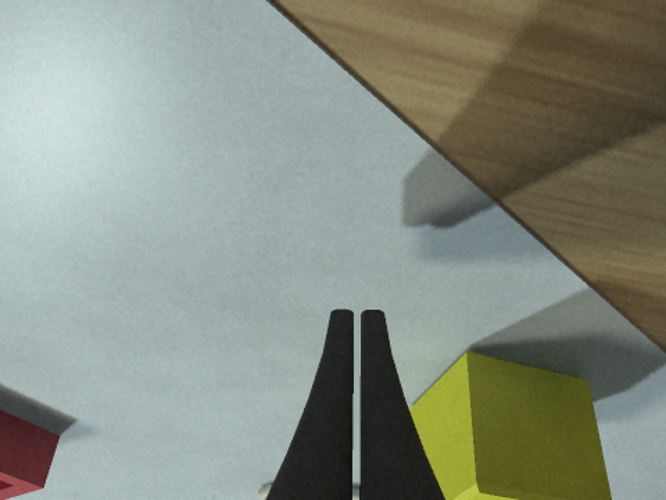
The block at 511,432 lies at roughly 15 cm from the camera.
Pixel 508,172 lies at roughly 12 cm from the camera.
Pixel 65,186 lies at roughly 13 cm from the camera.
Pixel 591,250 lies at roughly 13 cm from the camera.
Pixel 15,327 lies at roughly 17 cm from the camera.
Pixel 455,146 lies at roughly 12 cm from the camera.
